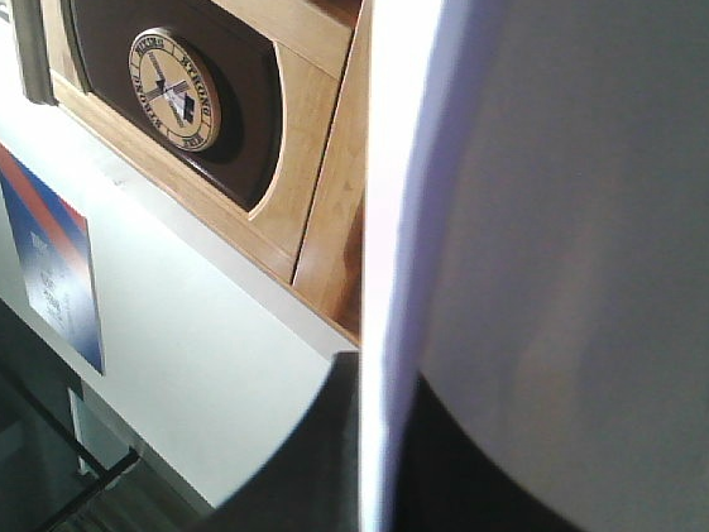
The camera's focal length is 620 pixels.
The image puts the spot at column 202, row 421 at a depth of 1390 mm.
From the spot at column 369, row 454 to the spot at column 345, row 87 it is 601 mm.
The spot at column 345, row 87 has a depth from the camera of 667 mm.
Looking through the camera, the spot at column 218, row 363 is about 1202 mm away.
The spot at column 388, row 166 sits 96 mm from the camera.
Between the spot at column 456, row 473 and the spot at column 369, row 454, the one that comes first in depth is the spot at column 456, row 473.
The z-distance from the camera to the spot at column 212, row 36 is 756 mm.
